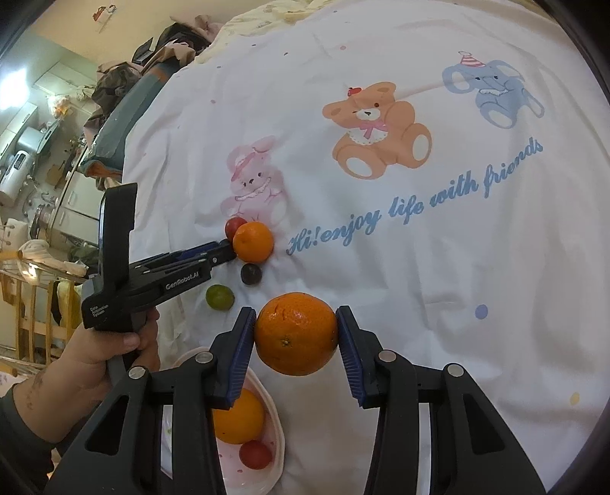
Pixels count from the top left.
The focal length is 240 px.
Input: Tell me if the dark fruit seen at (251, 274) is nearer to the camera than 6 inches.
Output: No
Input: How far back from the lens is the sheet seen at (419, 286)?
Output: About 6.3 inches
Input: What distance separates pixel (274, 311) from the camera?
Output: About 4.1 inches
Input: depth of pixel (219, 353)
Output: About 3.1 inches
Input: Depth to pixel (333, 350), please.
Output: About 4.1 inches
